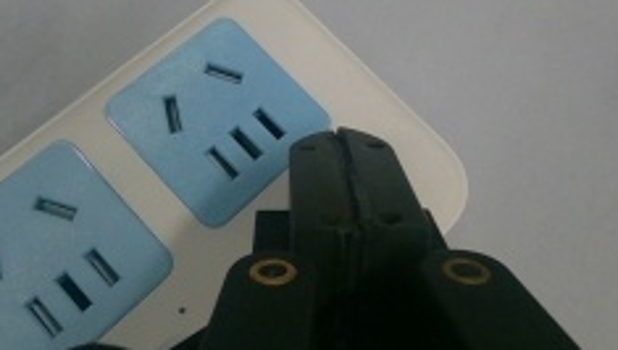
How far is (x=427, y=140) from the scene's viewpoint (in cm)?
12.2

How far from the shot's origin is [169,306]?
104mm

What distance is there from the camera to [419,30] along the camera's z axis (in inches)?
6.43

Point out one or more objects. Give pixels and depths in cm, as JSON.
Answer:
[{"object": "power strip", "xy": [122, 209], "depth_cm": 10.7}]

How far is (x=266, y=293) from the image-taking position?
0.068 metres

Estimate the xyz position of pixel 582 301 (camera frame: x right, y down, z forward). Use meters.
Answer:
(0.069, 0.032, 0.148)

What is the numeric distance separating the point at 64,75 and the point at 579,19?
0.149 metres

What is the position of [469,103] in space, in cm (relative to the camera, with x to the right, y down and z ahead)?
(4.4, -2.0, 15.9)

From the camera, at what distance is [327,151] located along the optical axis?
9.6 cm

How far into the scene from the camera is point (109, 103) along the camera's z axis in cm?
11.2

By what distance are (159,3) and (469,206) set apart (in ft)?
0.326

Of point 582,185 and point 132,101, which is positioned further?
point 582,185

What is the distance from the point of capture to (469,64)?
0.163 meters

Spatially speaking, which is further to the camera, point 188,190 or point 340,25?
point 340,25

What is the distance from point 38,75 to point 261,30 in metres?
0.063

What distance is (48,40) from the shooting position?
0.477 ft

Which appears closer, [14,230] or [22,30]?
[14,230]
